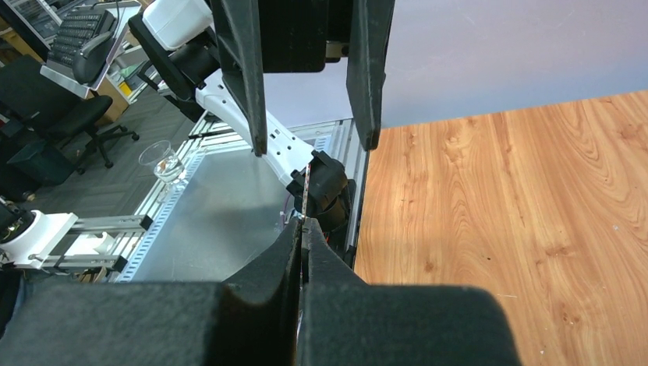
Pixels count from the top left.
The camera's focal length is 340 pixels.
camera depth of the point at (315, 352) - 3.0 centimeters
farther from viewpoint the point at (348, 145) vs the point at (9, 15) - the point at (9, 15)
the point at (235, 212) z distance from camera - 72.2 centimeters
